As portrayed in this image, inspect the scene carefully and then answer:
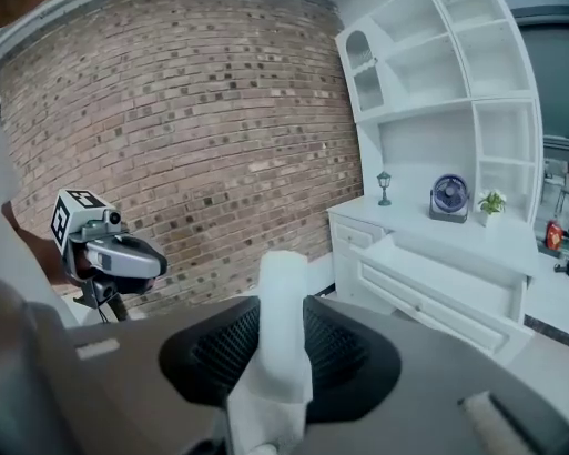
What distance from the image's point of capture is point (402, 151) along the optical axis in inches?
38.81

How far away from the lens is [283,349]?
0.102m

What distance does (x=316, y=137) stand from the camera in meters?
1.004

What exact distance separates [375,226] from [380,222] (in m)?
0.034

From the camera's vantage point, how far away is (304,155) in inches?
39.49

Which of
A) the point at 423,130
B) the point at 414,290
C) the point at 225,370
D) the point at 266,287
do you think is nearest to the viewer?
the point at 225,370

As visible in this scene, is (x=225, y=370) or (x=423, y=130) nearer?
(x=225, y=370)

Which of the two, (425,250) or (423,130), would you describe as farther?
(423,130)

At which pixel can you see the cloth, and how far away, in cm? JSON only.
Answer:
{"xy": [287, 271], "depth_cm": 11.4}

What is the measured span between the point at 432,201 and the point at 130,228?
1461mm

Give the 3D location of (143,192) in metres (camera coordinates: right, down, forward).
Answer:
(-0.695, -0.164, 0.672)

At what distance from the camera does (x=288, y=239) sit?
1.111 meters

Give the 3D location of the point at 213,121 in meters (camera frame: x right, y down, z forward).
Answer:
(-0.366, -0.539, 0.727)

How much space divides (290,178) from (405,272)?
793 mm

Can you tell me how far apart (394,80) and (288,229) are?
3.712 ft

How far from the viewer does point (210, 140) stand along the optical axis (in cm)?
74.9

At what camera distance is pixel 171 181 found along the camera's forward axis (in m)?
0.721

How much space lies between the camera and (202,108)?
2.238 feet
